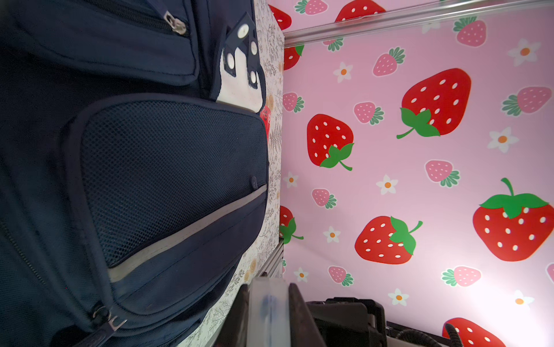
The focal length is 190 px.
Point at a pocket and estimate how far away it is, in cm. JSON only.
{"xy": [166, 158], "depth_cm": 14.8}
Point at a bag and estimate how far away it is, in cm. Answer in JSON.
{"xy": [133, 165], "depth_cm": 12.6}
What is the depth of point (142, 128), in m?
0.130
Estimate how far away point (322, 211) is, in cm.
75.5
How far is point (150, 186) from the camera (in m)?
0.138
